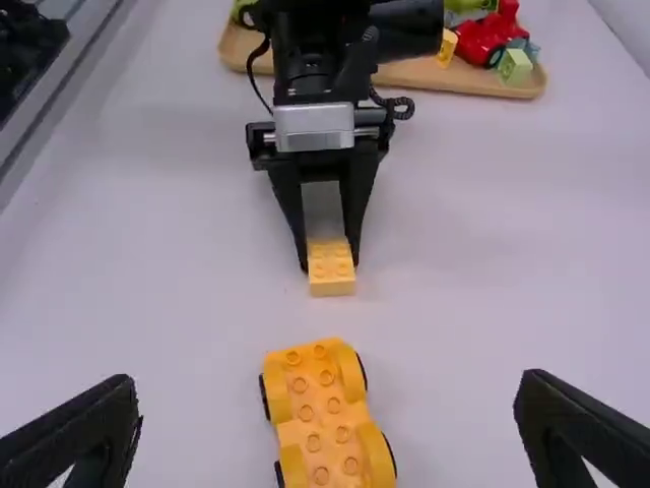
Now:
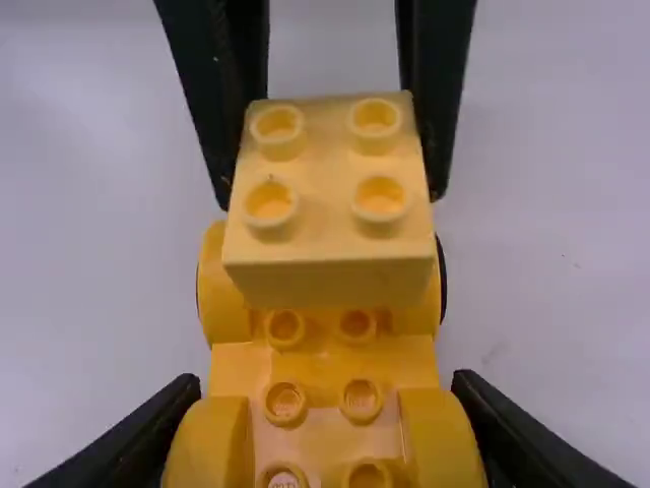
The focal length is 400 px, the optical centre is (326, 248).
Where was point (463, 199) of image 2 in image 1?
[376, 331]
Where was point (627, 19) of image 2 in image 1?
[487, 217]
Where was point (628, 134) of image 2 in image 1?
[467, 299]
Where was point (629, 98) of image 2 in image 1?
[474, 275]
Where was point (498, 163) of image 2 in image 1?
[398, 310]
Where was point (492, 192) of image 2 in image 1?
[391, 328]
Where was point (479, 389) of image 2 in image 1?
on the gripper
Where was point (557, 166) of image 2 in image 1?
[427, 315]
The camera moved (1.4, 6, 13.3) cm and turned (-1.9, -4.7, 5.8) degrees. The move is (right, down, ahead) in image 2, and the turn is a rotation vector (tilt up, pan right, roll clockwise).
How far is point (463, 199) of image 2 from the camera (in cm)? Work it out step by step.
Match in image 1: (376, 331)
Lens distortion: small
Corrected for the turn = (376, 331) rotated by (1.9, 4.7, -5.8) degrees = (417, 311)
Parallax in y = 311 - 199 = 112 px
Pixels from centre = 311 - 248 = 63 px
Depth = (focal length · move down - pixels from centre · move ahead) / parallax = (400 · 6 - 63 · 13.3) / 112 = (2400 - 837.9) / 112 = 1562.1 / 112 = 13.9 cm
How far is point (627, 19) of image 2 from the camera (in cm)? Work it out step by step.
Match in image 1: (487, 217)
Lens distortion: small
Corrected for the turn = (487, 217) rotated by (1.9, 4.7, -5.8) degrees = (522, 184)
Parallax in y = 184 - 19 = 165 px
Pixels from centre = 184 - 248 = -64 px
Depth = (focal length · move down - pixels from centre · move ahead) / parallax = (400 · 6 - (-64) · 13.3) / 165 = (2400 - (-851.2)) / 165 = 3251.2 / 165 = 19.7 cm
